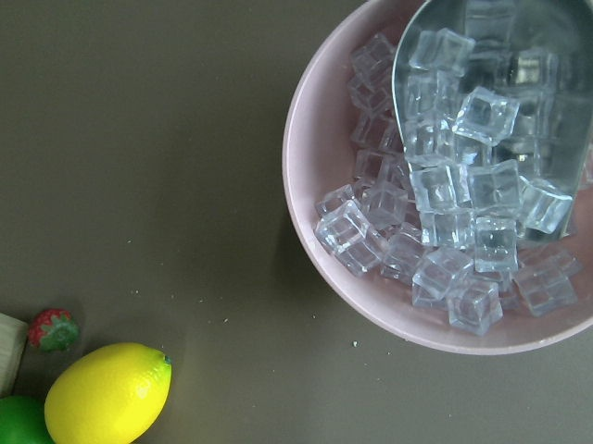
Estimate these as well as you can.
Depth reading at the surface at (220, 211)?
~0.333 metres
At what distance from the camera does the surface at (384, 422) appear?
~0.318 metres
Please tell me the depth of the surface at (559, 343) as seen from the camera.
~0.307 metres
Report the depth value at the surface at (224, 228).
~0.333 metres
Range to the surface at (315, 289)?
~0.325 metres
